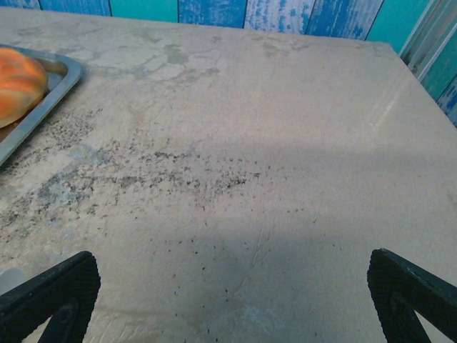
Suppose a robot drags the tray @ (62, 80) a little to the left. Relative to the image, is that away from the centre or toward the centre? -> away from the centre
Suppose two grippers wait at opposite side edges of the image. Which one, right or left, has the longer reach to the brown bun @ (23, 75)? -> right
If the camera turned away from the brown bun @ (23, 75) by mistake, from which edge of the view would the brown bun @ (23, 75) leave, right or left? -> left
